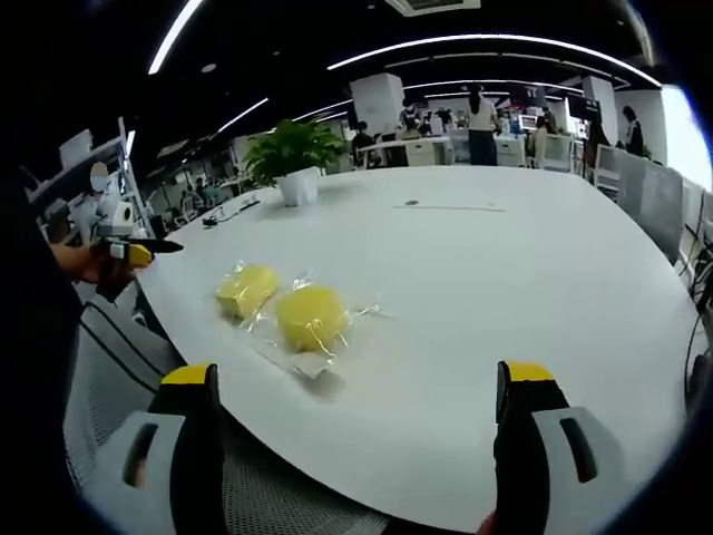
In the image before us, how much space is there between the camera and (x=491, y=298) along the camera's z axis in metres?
0.258

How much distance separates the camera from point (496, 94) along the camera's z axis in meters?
4.221

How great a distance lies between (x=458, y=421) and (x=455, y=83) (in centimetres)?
703.4

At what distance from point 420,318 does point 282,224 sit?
56.0 centimetres

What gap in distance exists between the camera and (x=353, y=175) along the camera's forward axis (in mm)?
1148

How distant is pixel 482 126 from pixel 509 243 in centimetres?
253.5

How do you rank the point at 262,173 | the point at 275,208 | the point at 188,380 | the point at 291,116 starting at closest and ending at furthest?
the point at 188,380 → the point at 262,173 → the point at 275,208 → the point at 291,116

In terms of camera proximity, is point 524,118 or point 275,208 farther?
point 524,118

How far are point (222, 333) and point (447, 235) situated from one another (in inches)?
16.65

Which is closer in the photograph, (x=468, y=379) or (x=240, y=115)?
(x=468, y=379)

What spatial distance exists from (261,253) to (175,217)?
617.6cm

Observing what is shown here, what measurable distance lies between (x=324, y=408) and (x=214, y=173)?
22.160 feet

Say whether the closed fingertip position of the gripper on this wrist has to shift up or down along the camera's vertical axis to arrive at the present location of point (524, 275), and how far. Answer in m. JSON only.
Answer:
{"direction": "up", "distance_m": 0.037}

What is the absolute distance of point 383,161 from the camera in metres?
3.779

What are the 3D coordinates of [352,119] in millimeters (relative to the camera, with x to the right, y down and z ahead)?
(-143, -3627, 5166)

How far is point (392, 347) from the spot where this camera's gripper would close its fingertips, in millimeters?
117

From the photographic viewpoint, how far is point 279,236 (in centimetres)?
60.4

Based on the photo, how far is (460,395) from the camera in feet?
0.557

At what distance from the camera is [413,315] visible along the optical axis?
0.269m

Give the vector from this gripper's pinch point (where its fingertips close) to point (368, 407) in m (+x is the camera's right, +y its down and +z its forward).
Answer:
(-0.002, 0.074, 0.054)

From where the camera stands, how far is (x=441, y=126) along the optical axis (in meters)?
4.645

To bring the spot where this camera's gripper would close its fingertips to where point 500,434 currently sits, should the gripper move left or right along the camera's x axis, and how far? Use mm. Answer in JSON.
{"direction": "right", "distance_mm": 42}

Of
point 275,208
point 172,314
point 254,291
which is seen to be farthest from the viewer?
point 275,208

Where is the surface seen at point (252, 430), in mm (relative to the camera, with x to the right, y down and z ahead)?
(-104, 164, 169)

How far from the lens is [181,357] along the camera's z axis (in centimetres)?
26.8

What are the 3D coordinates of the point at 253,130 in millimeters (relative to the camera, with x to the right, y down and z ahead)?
(-2766, -3486, 5048)

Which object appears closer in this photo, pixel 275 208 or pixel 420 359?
pixel 420 359
